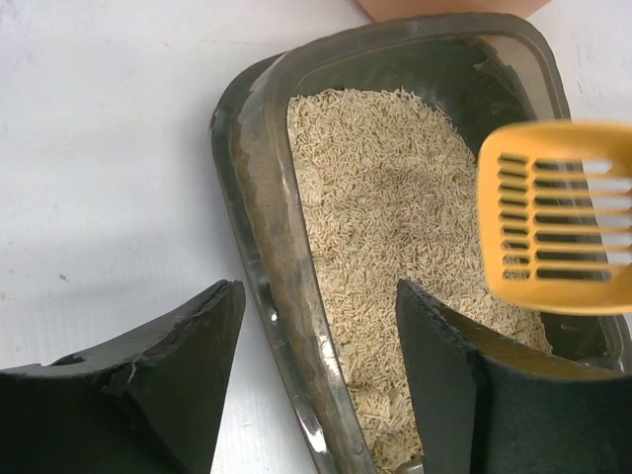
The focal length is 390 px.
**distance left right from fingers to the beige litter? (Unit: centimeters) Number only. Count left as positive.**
-5.8

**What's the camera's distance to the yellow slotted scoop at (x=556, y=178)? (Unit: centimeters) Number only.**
22.8

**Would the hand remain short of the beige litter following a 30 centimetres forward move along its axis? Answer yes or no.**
no

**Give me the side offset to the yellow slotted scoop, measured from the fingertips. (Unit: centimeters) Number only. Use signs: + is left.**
-14.1

